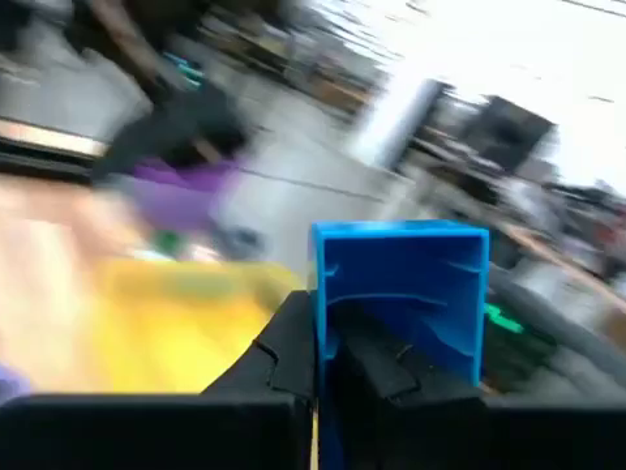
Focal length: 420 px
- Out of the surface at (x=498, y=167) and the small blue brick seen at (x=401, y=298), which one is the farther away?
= surface at (x=498, y=167)
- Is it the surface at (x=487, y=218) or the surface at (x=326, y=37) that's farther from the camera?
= surface at (x=326, y=37)
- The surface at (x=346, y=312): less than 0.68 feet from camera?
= yes
